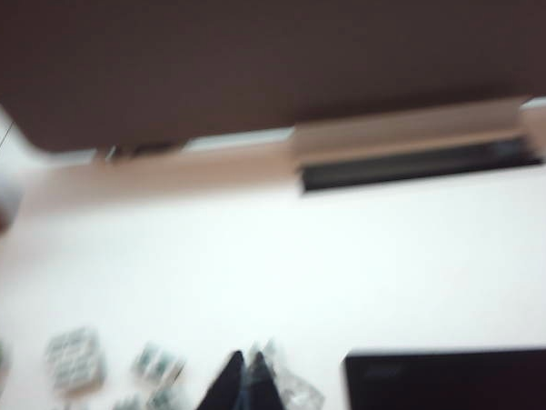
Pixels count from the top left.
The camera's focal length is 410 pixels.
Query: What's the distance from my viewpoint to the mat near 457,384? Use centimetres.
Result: It's about 41.4 cm away.
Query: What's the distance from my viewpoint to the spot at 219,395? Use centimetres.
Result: It's about 8.2 cm away.
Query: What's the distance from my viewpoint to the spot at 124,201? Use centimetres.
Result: It's about 65.1 cm away.
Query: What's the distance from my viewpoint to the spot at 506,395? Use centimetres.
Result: It's about 40.1 cm away.
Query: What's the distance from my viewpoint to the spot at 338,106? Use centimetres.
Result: It's about 65.2 cm away.
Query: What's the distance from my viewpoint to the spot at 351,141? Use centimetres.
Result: It's about 66.6 cm away.
